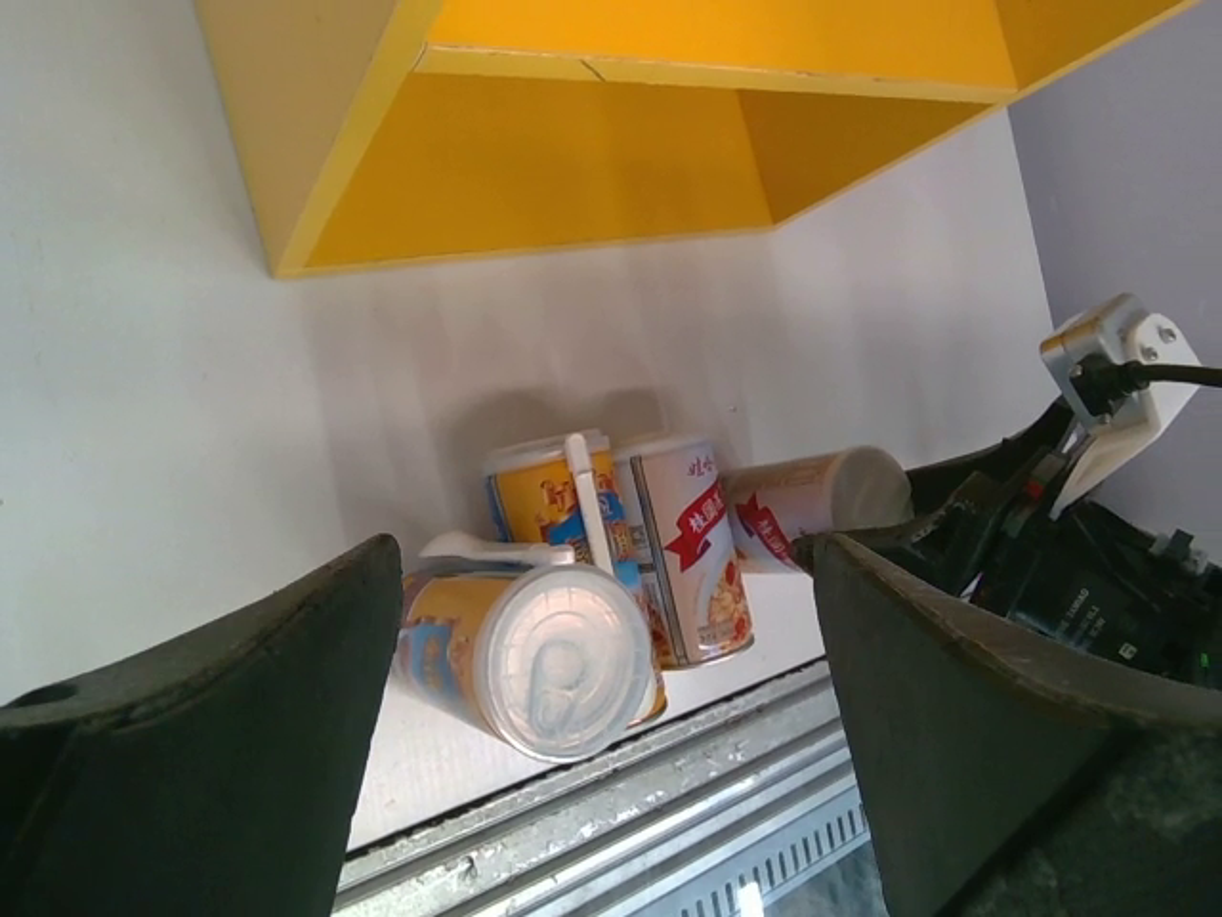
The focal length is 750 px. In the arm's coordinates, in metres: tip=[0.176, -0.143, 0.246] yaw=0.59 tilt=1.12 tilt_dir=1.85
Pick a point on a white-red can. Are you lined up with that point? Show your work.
White-red can: pixel (669, 472)
Going straight down, the gripper lands at: (342, 566)
Gap right in the picture ≈ 0.149 m
Gap up in the picture ≈ 0.046 m
Picture right, in the arm's axes = (cos(yaw), sin(yaw)) = (cos(0.59), sin(0.59)) = (0.831, 0.556)
Picture up, in the arm's axes = (-sin(yaw), cos(yaw)) = (-0.556, 0.831)
Move = gap right × picture right + gap up × picture up = 0.149 × (0.831, 0.556) + 0.046 × (-0.556, 0.831) = (0.098, 0.121) m
Target = tip + move = (0.176, -0.143) + (0.098, 0.121) = (0.274, -0.022) m
Length of the move = √(0.098² + 0.121²) = 0.156 m
Lined up (within 0.02 m)? 0.156 ≥ 0.02, so no
